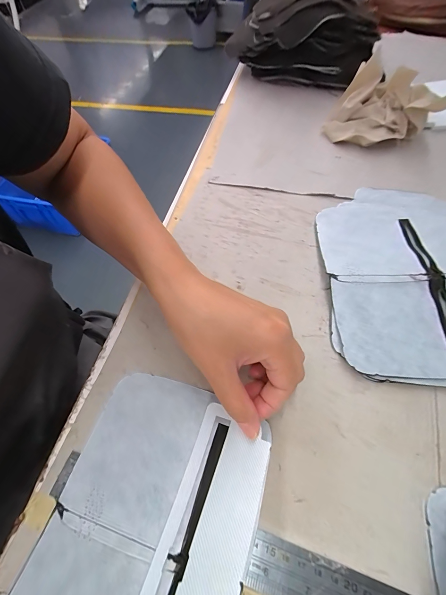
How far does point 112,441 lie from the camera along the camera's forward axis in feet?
0.714

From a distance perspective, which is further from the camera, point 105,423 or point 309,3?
point 309,3

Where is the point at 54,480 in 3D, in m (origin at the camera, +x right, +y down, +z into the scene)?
(-0.121, 0.131, 0.204)

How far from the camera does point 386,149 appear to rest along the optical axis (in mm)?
414

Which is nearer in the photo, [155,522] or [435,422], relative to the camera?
[155,522]

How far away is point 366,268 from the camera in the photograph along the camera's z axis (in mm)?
290

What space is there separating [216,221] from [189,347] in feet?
0.631

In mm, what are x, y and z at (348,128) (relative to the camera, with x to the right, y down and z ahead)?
(176, -238, 415)

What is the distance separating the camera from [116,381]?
0.240 metres

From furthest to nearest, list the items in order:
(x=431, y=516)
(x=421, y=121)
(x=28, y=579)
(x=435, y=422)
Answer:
1. (x=421, y=121)
2. (x=435, y=422)
3. (x=431, y=516)
4. (x=28, y=579)

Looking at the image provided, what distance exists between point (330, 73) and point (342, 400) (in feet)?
1.651

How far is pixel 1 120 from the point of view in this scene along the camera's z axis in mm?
191

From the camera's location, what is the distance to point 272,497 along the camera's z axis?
0.204 meters

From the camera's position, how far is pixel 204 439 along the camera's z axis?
8.54 inches

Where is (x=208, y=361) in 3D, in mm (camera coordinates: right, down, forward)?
(-10, 43, 194)

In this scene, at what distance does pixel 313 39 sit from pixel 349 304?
16.66 inches

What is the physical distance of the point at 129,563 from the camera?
0.593ft

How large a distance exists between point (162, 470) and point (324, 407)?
0.133 metres

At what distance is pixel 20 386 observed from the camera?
21.9 cm

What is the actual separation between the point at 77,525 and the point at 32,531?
2.9 centimetres

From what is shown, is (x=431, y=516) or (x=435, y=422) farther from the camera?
(x=435, y=422)

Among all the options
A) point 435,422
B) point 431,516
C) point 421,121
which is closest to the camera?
point 431,516

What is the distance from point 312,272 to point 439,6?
70.9 cm
